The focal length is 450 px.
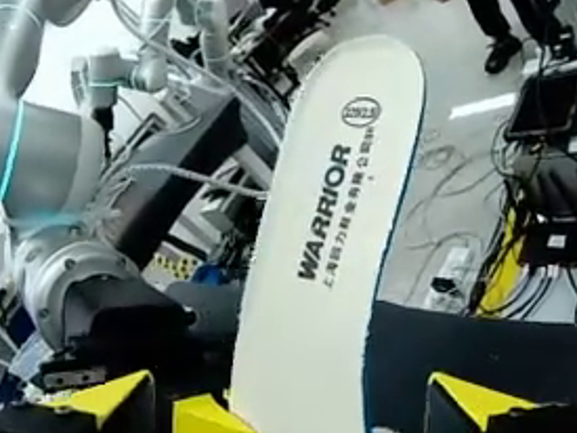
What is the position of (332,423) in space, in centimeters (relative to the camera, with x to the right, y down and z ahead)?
(1.5, 6.9, 13.7)

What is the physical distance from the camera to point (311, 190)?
0.17 metres

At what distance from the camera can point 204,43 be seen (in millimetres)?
1725

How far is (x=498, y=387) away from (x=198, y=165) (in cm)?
120.7

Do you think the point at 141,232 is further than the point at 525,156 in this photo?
Yes

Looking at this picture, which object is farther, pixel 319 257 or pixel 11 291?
pixel 11 291

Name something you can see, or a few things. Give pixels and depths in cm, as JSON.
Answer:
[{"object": "upright insole", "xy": [322, 276], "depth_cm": 15.4}]

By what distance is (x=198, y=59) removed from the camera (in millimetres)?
1937

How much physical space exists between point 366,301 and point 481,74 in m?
2.16

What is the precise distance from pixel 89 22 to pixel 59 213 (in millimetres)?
4702

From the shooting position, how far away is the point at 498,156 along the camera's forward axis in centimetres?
150.9

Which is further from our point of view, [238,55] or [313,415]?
[238,55]

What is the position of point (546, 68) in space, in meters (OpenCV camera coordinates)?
(0.704, -0.408, 1.018)

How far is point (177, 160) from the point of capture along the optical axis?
134.1 cm

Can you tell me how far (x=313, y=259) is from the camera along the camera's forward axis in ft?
0.52

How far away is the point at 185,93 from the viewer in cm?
200.4

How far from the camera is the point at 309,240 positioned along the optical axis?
162 millimetres

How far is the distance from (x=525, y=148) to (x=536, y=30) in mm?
840
